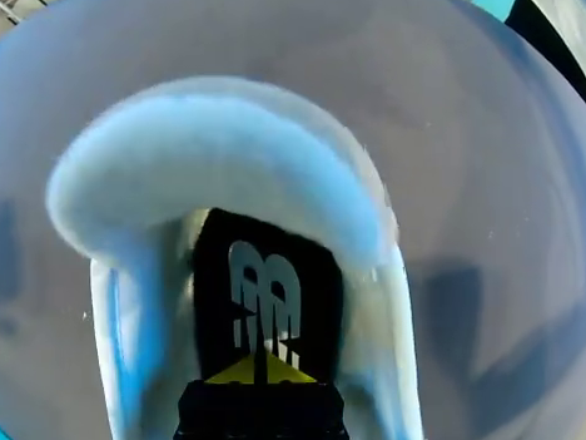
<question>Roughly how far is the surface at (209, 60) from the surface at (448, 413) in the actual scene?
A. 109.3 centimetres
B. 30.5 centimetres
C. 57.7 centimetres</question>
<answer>B</answer>
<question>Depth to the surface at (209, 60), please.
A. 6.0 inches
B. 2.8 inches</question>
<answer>A</answer>
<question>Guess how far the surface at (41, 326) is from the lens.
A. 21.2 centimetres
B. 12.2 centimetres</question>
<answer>B</answer>
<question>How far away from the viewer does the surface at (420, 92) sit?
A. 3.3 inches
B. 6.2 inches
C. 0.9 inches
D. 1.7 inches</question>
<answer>B</answer>
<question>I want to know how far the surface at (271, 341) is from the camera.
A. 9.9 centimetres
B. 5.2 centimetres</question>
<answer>A</answer>
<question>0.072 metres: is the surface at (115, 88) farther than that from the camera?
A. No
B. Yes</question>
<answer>B</answer>
